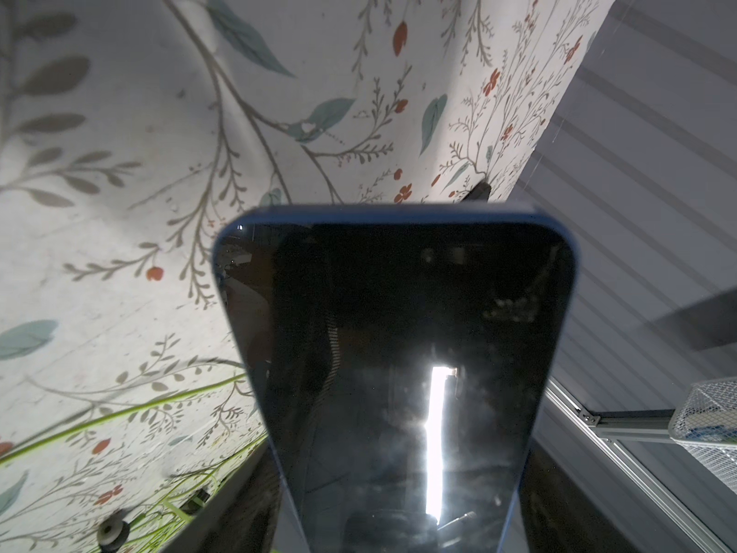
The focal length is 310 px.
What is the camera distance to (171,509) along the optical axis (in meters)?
0.28

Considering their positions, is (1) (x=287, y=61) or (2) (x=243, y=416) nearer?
(1) (x=287, y=61)

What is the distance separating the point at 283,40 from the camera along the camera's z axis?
0.09m

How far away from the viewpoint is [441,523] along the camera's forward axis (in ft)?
0.32

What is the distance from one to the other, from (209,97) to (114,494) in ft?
0.73

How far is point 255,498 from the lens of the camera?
3.21 inches

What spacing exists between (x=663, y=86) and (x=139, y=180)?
1.362 feet

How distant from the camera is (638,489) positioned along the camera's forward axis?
667 mm

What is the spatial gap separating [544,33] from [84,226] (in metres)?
0.25

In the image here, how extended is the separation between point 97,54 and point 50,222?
0.04 meters

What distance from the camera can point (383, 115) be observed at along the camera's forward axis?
135 mm

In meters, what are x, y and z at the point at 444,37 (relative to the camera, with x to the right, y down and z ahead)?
(0.032, -0.094, 0.128)

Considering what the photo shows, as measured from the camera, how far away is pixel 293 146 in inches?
4.43

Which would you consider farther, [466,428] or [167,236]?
[167,236]

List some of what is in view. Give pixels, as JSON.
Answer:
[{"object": "blue-rimmed phone", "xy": [398, 359]}]

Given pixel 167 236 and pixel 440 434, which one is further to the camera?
pixel 167 236

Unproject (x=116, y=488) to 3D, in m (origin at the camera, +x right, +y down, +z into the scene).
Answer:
(-0.142, 0.113, 0.189)

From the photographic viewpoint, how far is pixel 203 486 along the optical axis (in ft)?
1.03
